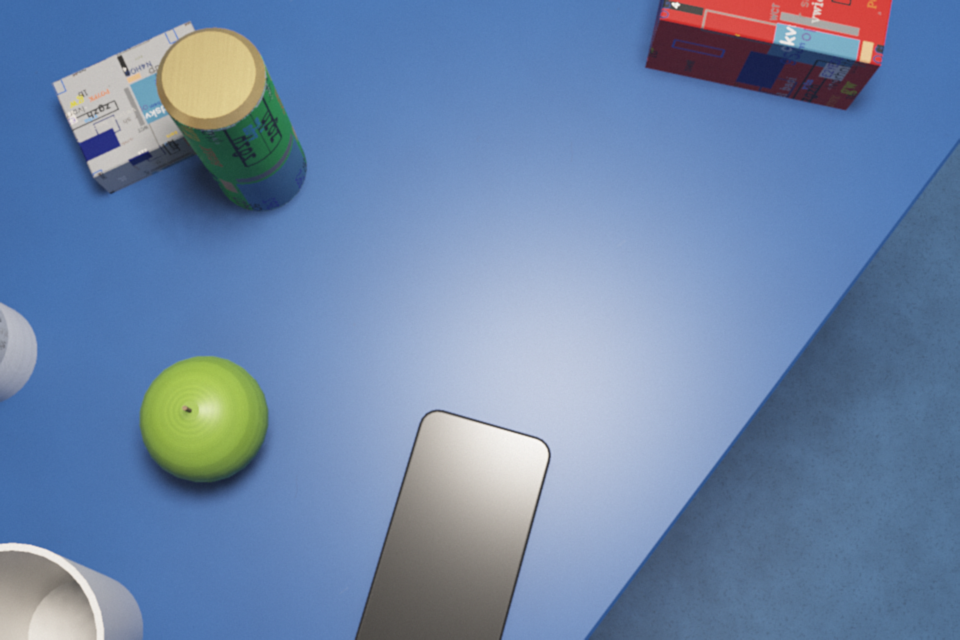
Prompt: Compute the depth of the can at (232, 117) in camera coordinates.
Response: 53.9 centimeters

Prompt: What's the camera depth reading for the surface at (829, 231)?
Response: 66.2 centimeters

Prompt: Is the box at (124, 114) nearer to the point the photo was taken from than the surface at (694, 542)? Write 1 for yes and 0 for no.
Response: 1

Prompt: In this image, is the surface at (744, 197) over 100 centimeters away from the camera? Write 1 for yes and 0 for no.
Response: 0

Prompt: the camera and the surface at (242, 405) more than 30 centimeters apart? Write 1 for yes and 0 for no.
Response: 1

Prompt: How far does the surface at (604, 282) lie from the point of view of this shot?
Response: 65.6 centimeters

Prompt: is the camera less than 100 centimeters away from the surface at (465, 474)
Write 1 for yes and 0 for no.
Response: 1

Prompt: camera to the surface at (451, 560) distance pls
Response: 61.5 centimeters

